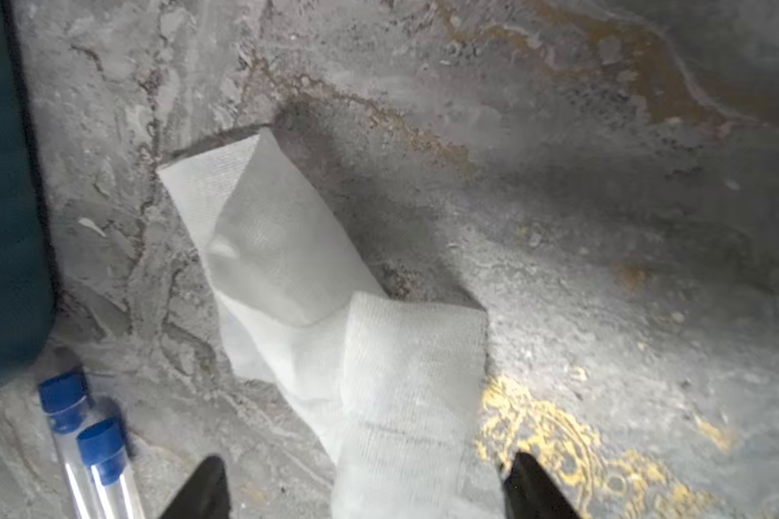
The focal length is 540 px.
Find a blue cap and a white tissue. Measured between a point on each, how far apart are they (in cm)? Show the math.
Blue cap: at (102, 440), depth ≈ 21.1 cm
White tissue: at (386, 414), depth ≈ 14.3 cm
Difference in the image plane ≈ 11.5 cm
Depth difference = 21.1 − 14.3 = 6.8 cm
Straight-line distance = √(difference in the image plane² + depth difference²) = √(11.5² + 6.8²) = 13.4 cm
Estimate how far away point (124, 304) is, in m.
0.207
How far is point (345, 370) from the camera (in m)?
0.143
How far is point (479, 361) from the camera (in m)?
0.147
